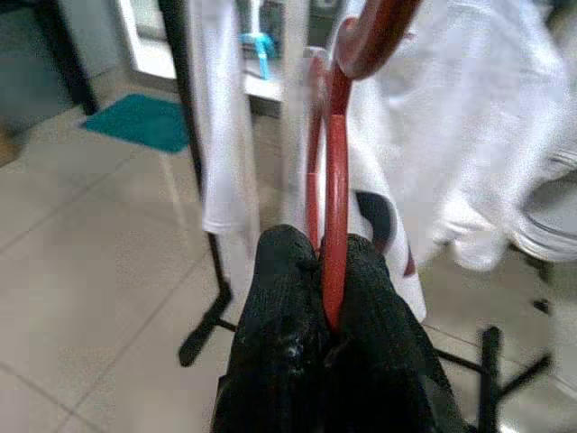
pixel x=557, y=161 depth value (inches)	14.1
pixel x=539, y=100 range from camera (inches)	11.3
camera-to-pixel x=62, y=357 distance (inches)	33.1
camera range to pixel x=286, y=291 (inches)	2.6
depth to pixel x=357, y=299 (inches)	2.6
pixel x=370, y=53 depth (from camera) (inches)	2.4
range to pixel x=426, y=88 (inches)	14.9
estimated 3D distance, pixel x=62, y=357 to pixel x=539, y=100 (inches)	39.3
